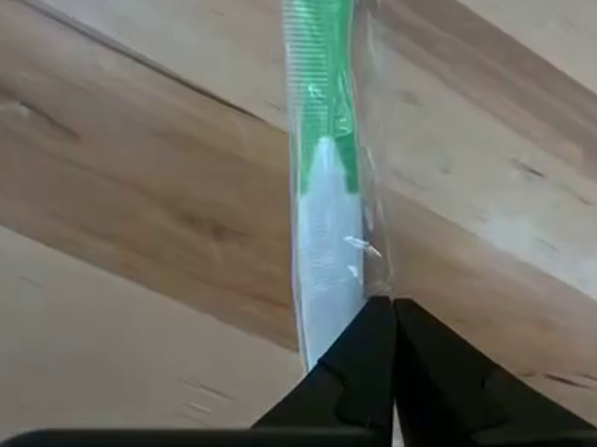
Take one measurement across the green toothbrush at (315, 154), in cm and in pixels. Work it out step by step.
True size ~ 1.5 cm
Edges: (293, 155), (357, 153)
Apparent size = sqrt((357 - 293)**2 + (155 - 153)**2) = 64 px
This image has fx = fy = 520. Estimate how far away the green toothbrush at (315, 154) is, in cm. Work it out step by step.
Depth = focal length * true size / apparent size = 520 * 1.5 / 64 = 12.2 cm
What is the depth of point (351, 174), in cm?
11.9
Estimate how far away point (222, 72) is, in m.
0.113
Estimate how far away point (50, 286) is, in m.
0.113
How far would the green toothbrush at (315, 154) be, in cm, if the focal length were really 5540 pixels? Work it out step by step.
Depth = focal length * true size / apparent size = 5540 * 1.5 / 64 = 129.8 cm
